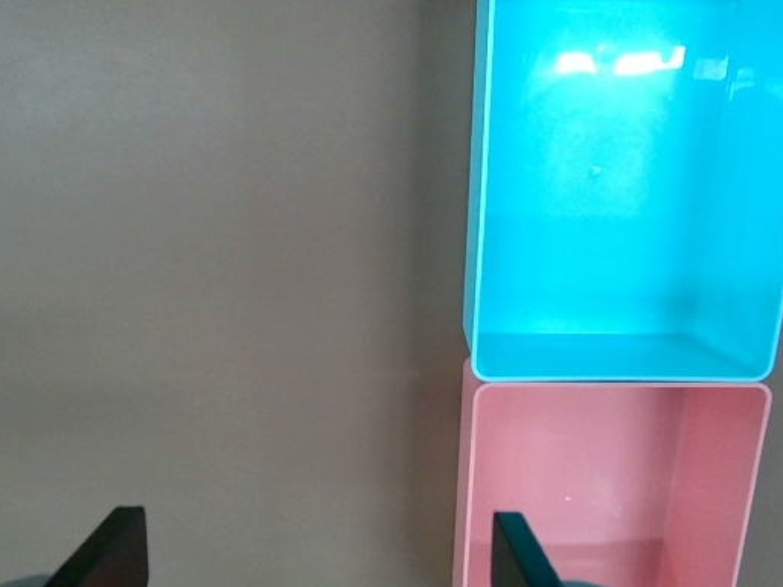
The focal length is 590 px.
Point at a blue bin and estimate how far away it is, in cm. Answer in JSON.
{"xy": [652, 73], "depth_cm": 50.2}
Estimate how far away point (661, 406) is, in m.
0.575
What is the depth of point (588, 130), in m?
0.513
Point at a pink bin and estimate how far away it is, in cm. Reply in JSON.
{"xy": [628, 474], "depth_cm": 59.3}
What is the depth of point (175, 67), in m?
0.498
